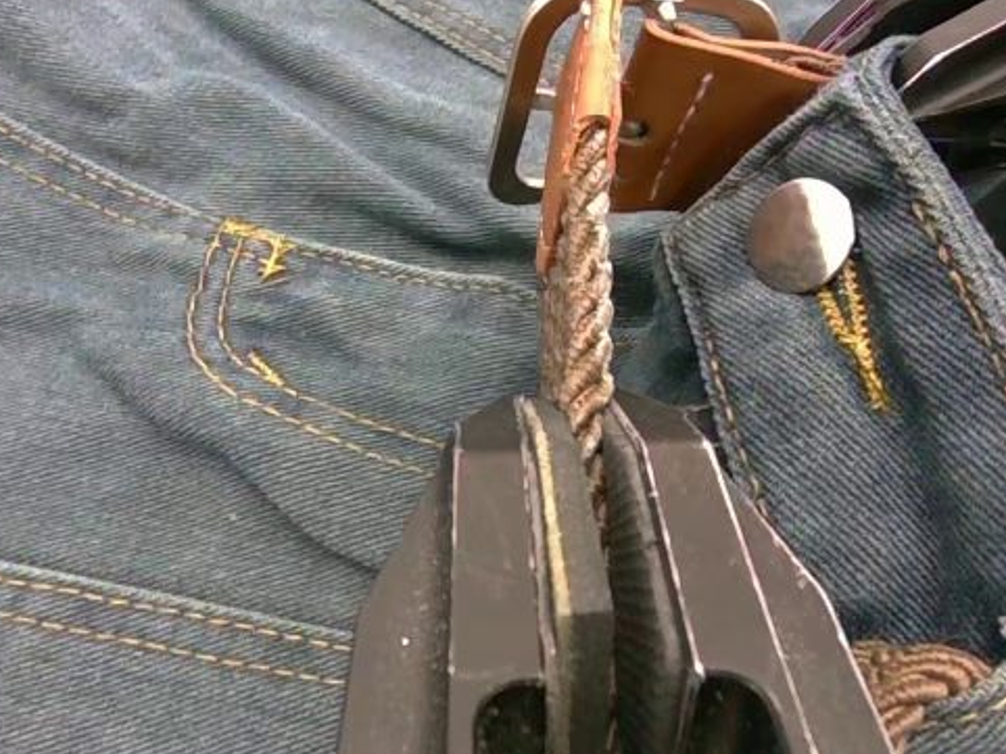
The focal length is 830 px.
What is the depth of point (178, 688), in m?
0.146
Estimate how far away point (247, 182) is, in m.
0.188
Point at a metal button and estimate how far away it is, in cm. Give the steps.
Pixel: (802, 230)
Endpoints: (759, 277), (842, 195)
Apparent span = sqrt((842 - 759)^2 + (277 - 195)^2) = 117 px
Physical span: about 1.6 cm
Depth = focal length * physical span / apparent span = 830 * 1.6 / 117 = 11.4 cm
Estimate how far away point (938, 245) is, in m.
0.102
